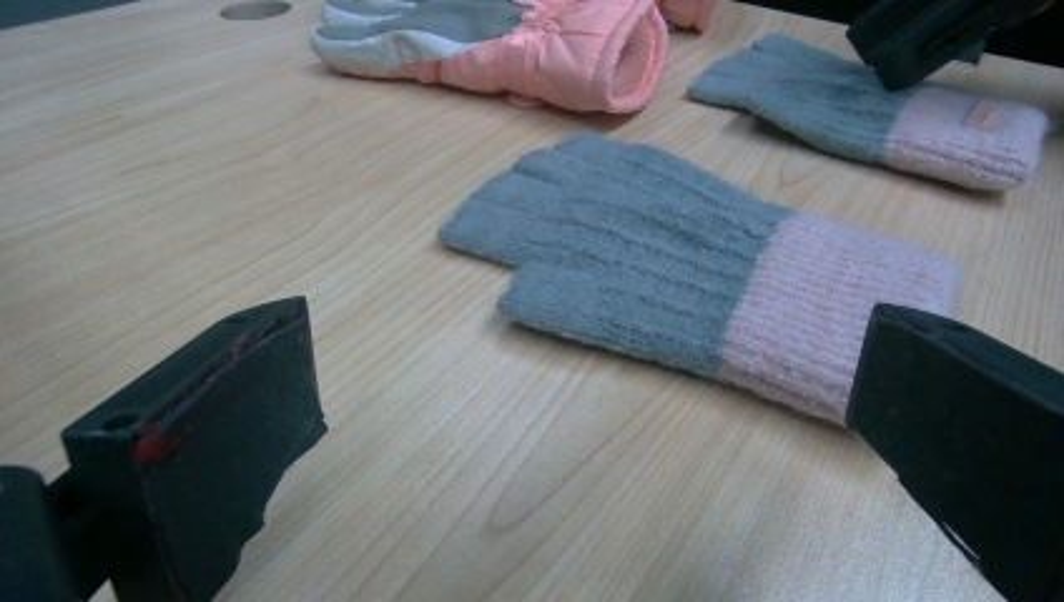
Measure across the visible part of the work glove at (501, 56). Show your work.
Physical size ≈ 18.6 cm
Endpoints: (319, 56), (663, 56)
Apparent size = 663 − 319 = 344 px
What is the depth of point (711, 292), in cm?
16.1
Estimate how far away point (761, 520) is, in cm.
12.5
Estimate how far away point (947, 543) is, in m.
0.122
